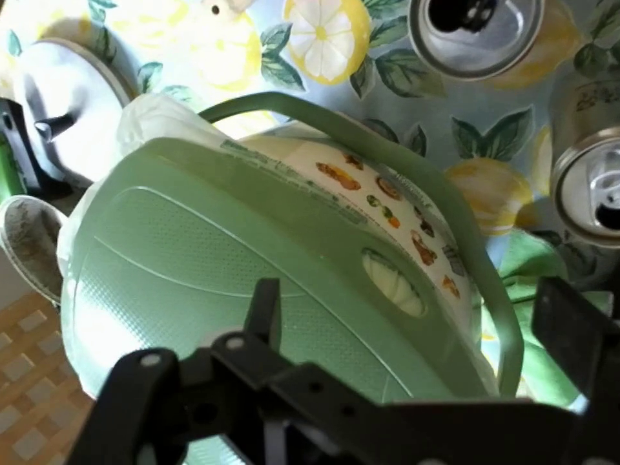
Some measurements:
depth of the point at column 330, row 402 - 8.7cm
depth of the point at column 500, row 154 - 36.5cm
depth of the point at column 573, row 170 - 20.7cm
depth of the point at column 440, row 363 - 23.4cm
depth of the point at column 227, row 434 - 11.5cm
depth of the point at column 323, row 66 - 38.8cm
